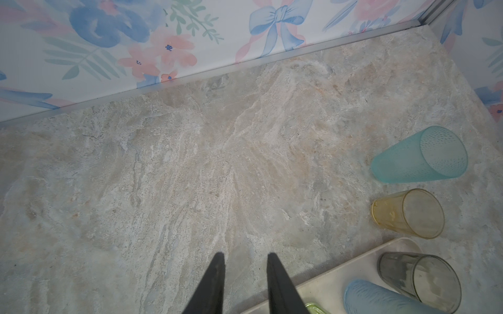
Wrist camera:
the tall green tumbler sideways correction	11.3 in to the right.
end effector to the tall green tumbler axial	7.4 in.
